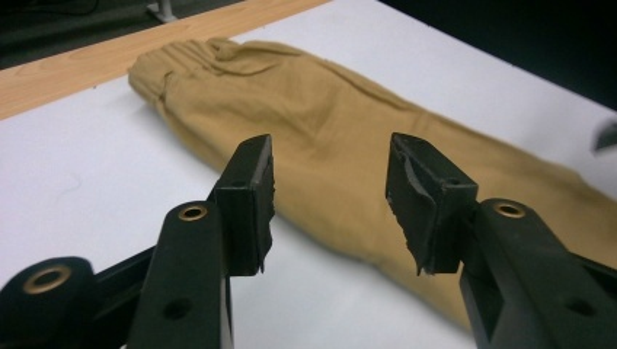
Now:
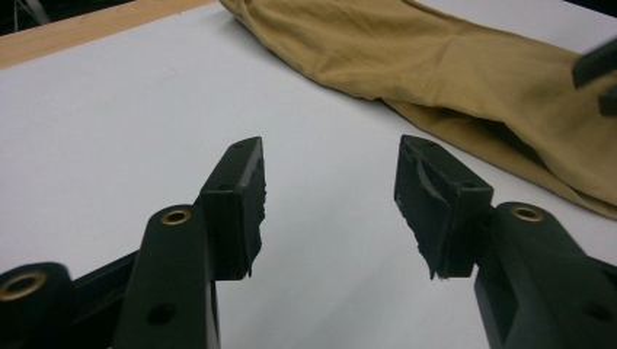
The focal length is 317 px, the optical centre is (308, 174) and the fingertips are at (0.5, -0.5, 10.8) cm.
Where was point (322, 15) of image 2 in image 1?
[248, 113]
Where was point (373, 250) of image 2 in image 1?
out of view
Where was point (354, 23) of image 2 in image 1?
[288, 124]
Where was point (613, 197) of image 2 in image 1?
out of view
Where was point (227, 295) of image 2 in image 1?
out of view
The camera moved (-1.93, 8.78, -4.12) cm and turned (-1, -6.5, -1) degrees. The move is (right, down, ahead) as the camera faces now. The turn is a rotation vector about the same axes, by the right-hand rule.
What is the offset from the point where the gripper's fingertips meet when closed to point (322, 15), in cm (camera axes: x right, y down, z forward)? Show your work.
Same point in image 1: (248, 113)
Lens distortion: small
Corrected for the turn = (248, 113) rotated by (1, 6.5, 1) degrees = (286, 107)
Parallax in y = 107 - 15 = 92 px
Pixels from centre = 107 - 174 = -67 px
Depth = (focal length · move down - pixels from centre · move ahead) / parallax = (317 · 8.78 - (-67) · (-4.12)) / 92 = (2783.26 - 276.04) / 92 = 2507.22 / 92 = 27.3 cm
Right of the camera ≈ 1.2 cm
Down from the camera ≈ -13.9 cm
From the fingertips = (right, down, depth) - fingertips = (1.2, -13.9, 27.3) - (0.5, -0.5, 10.8) = (0.7, -13.4, 16.5) cm
Between the fingers? no
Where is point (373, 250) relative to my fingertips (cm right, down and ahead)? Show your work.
Same point in image 1: out of view, so can't triangulate
Depth by eye ≈ 18.2 cm
Right of the camera = (x - centre x) · depth / focal length = (373 - 308) · 18.2 / 317 = 3.7 cm
Down from the camera = (y - centre y) · depth / focal length = (250 - 174) · 18.2 / 317 = 4.4 cm
From the fingertips = (right, down, depth) - fingertips = (3.7, 4.4, 18.2) - (0.5, -0.5, 10.8) = (3.2, 4.9, 7.4) cm
Between the fingers? no
